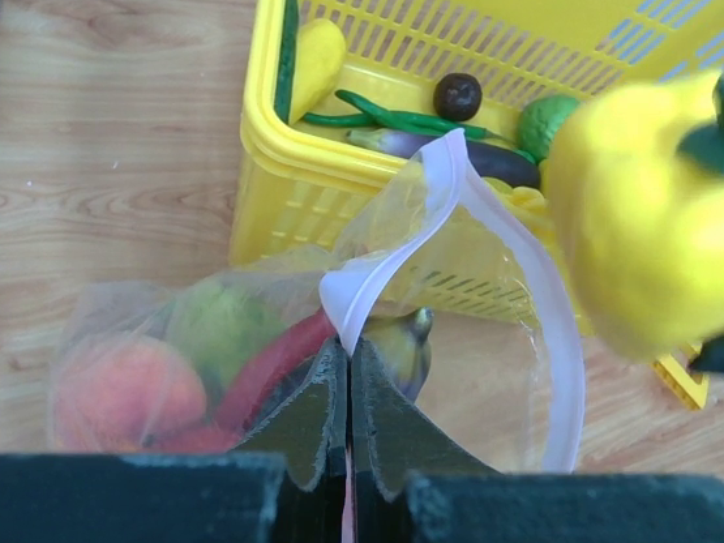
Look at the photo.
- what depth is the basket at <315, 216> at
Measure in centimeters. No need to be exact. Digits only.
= 33
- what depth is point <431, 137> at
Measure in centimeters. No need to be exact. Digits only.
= 55
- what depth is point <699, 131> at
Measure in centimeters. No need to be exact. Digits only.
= 15
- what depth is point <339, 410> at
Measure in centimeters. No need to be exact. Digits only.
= 10
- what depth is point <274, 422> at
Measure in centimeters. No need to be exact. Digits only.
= 9
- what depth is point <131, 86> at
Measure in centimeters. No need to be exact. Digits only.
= 49
